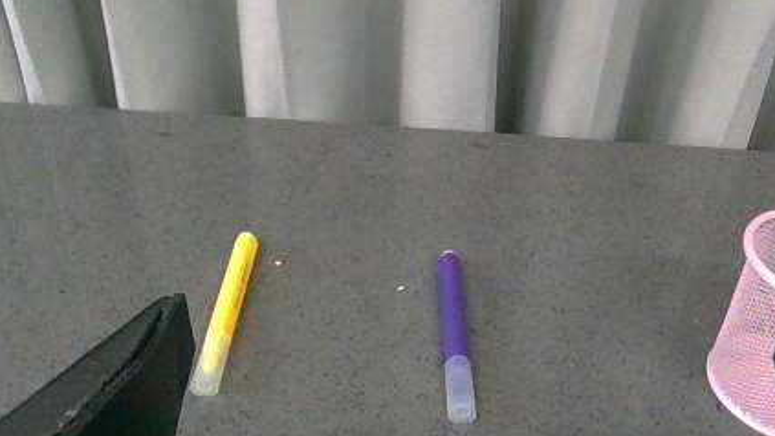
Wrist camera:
The cup at x=752, y=341 lies ahead of the gripper tips, along the gripper axis, by 21.0 centimeters.
Depth-wise, along the approach, the purple pen at x=453, y=334 lies in front of the fingers by 24.9 centimeters.
The side of the gripper that the cup at x=752, y=341 is on is the right.
For pointing at the purple pen at x=453, y=334, the required shift in the wrist image is down.
